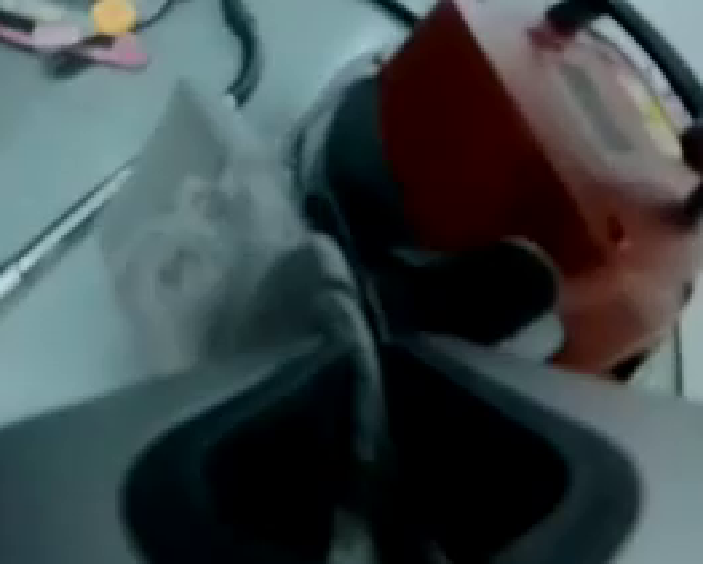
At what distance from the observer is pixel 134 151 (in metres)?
0.485

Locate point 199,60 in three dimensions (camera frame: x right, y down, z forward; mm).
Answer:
(-258, -348, 566)

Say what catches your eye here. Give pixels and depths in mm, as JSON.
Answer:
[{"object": "vacuum cleaner", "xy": [535, 137], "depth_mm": 119}]

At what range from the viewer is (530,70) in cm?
13.7

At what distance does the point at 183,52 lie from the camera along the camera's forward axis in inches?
21.93

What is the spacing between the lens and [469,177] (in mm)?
140

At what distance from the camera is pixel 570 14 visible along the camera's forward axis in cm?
16.7

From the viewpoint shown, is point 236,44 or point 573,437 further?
point 236,44

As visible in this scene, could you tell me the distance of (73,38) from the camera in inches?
15.72

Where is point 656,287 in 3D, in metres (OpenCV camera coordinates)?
(0.117, 0.009, 0.139)

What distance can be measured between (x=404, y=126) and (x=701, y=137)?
125 millimetres

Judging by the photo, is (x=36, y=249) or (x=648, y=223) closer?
(x=648, y=223)

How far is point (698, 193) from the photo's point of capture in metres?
0.147

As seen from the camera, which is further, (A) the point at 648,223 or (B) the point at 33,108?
(B) the point at 33,108

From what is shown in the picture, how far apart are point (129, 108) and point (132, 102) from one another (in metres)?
0.011

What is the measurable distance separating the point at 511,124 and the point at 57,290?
1.584 feet

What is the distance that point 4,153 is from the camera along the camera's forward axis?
0.409 metres
